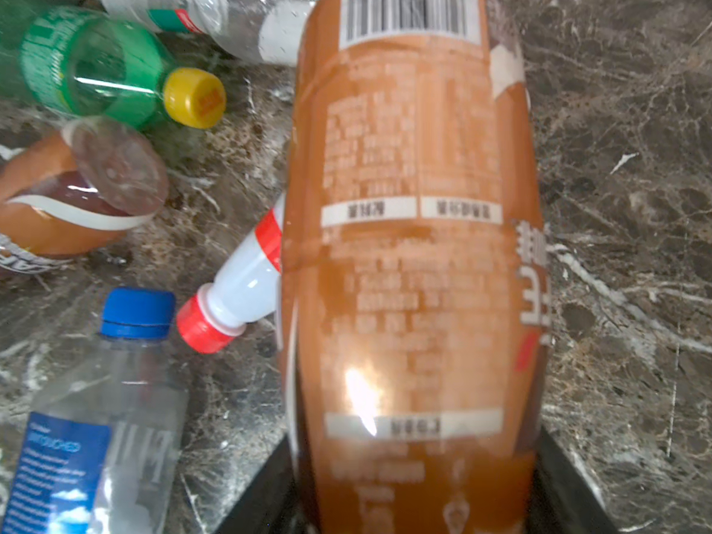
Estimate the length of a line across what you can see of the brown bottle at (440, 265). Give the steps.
Physical span ~ 4.8 cm
Endpoints: (283, 265), (546, 265)
Span in the image = 546 - 283 = 263 px
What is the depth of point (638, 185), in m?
0.219
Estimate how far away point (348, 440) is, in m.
0.062
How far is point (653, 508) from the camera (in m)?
0.187
